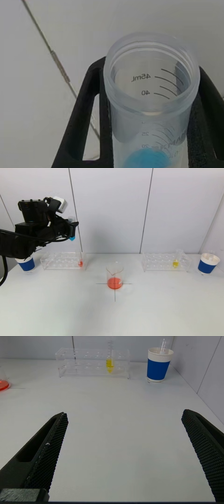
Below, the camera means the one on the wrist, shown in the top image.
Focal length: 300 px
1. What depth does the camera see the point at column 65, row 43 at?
Around 306 millimeters.
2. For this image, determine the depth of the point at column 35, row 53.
Around 302 millimeters.
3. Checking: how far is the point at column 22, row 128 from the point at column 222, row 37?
Around 269 millimeters.
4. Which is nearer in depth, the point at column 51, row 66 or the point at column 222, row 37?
The point at column 51, row 66.
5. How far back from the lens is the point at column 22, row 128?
Around 361 millimeters.
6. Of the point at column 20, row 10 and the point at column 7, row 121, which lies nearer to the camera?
The point at column 20, row 10.
